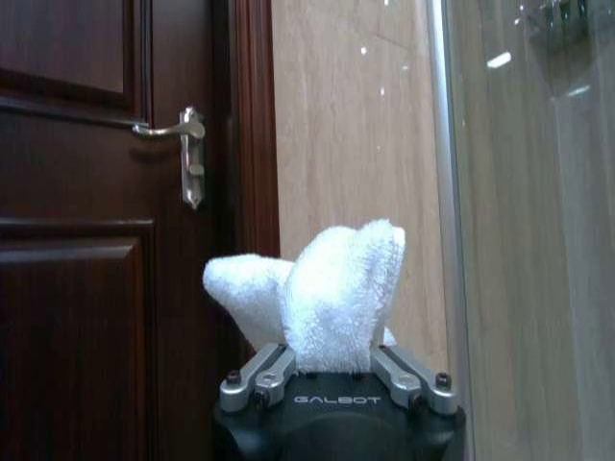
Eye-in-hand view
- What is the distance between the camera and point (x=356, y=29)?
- 73.1 centimetres
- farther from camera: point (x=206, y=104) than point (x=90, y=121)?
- Yes
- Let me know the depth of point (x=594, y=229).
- 122.0 centimetres
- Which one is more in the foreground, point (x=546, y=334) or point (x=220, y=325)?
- Point (x=220, y=325)
